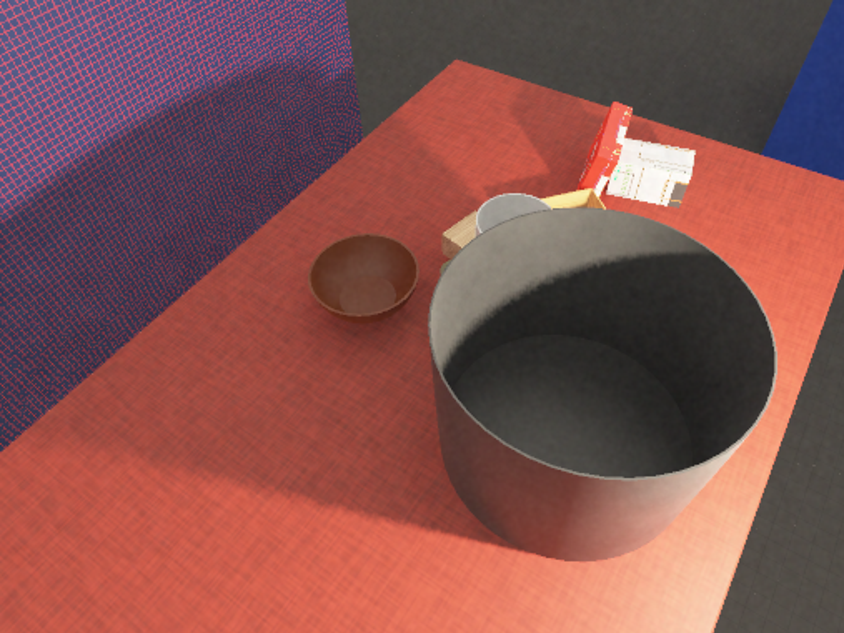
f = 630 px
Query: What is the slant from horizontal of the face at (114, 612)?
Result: ~0 deg
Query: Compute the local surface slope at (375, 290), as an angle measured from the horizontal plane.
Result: ~1 deg
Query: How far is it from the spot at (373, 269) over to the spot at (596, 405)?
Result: ~30 centimeters
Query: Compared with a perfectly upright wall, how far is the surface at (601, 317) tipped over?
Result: ~2 deg
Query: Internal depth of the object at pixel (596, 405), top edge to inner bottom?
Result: ~18 centimeters
